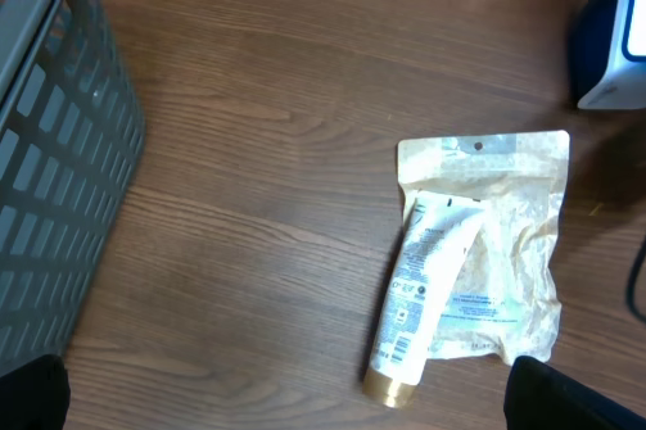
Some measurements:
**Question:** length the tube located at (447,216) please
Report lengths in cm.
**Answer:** 21.6 centimetres or so.

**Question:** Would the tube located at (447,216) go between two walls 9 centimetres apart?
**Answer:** Yes.

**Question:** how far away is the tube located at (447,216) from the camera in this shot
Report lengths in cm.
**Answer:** Somewhere near 41.6 centimetres.

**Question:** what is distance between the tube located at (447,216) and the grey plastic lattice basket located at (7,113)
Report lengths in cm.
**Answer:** I get 37.1 centimetres.

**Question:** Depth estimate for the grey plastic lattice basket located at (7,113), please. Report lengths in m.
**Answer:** It's roughly 0.190 metres from the lens.

